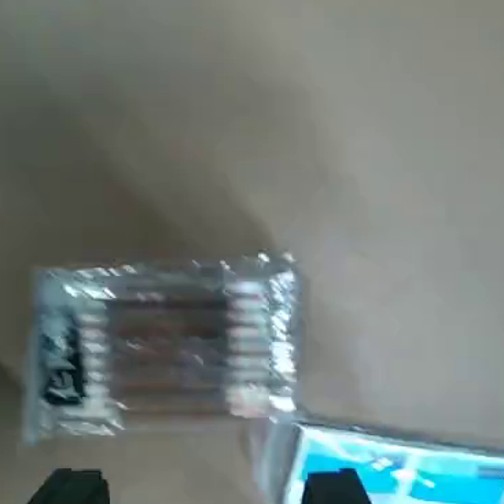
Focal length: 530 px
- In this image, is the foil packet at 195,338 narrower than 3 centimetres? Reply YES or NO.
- NO.
